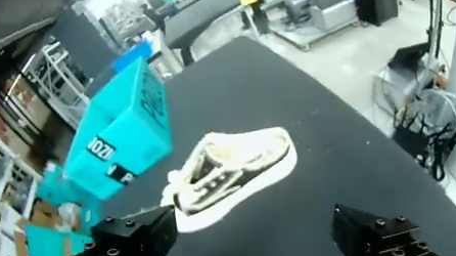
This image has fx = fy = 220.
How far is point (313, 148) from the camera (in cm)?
36.6
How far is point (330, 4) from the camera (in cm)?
167.6
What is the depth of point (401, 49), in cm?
79.3
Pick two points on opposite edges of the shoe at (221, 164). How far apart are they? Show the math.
Real size: about 12.0 cm
Edge pixels: (204, 137), (244, 199)
Apparent size = sqrt((244 - 204)^2 + (199 - 137)^2) = 74 px
